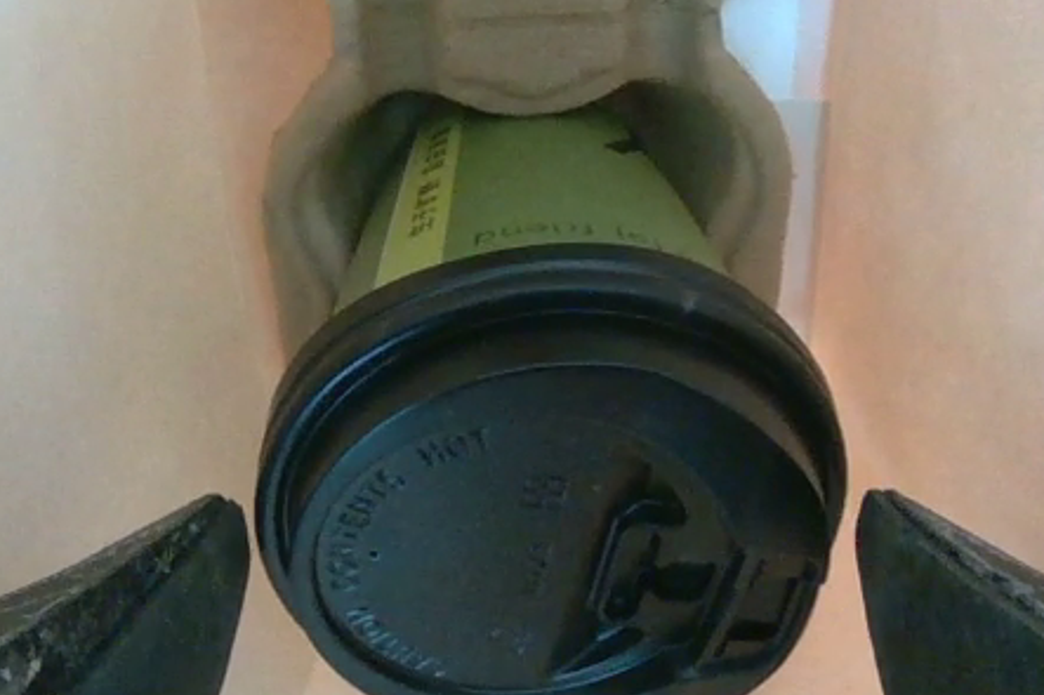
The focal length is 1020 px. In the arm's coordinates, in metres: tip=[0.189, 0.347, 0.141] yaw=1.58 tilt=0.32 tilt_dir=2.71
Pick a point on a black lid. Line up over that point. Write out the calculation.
Black lid: at (554, 451)
Going straight down, the gripper lands at: (553, 510)
Gap right in the picture ≈ -0.003 m
Gap up in the picture ≈ 0.026 m
Picture right, in the arm's axes = (cos(yaw), sin(yaw)) = (cos(1.58), sin(1.58)) = (-0.009, 1.000)
Picture up, in the arm's axes = (-sin(yaw), cos(yaw)) = (-1.000, -0.009)
Move = gap right × picture right + gap up × picture up = -0.003 × (-0.009, 1.000) + 0.026 × (-1.000, -0.009) = (-0.026, -0.003) m
Goal = tip + move = (0.189, 0.347) + (-0.026, -0.003) = (0.163, 0.344) m
Length of the move = √((-0.026)² + (-0.003)²) = 0.026 m
Lined up to begin with (within 0.02 m)? 0.026 ≥ 0.02, so no
